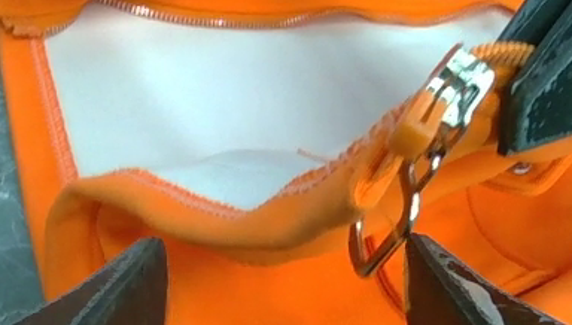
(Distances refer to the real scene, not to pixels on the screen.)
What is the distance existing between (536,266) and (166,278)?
192 millimetres

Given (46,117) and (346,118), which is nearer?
(46,117)

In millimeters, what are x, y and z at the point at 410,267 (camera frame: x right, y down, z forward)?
(27, 23, 141)

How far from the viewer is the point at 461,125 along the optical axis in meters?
0.103

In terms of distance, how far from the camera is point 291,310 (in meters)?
0.247

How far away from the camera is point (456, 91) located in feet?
0.338

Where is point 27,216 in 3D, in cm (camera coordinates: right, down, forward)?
(-9.7, 2.0, 24.1)

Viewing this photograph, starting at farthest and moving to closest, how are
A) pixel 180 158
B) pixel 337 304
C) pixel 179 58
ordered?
1. pixel 179 58
2. pixel 180 158
3. pixel 337 304

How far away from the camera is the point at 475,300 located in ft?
0.336

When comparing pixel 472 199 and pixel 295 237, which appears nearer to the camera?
pixel 295 237

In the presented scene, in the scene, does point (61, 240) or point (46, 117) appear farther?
point (46, 117)

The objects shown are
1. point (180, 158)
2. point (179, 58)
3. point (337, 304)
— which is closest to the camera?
point (337, 304)

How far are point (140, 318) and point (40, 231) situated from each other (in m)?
0.134

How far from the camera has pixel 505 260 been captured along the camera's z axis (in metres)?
0.286

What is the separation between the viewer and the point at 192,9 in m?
0.337

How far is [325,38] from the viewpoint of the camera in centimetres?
36.9

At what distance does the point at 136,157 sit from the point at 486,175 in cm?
17.6

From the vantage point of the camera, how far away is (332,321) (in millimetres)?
250

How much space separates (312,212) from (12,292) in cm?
15.3

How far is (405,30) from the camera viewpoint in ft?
1.319

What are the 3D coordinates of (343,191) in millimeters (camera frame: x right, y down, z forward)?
(10, 5, 109)

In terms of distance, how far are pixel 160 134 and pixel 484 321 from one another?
21.5 cm
